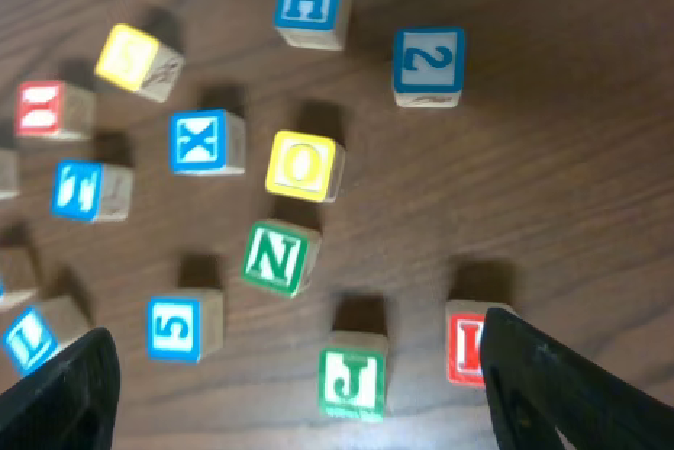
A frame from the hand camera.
| gap fingertips the yellow block at column 131, row 48 | 21.3 cm |
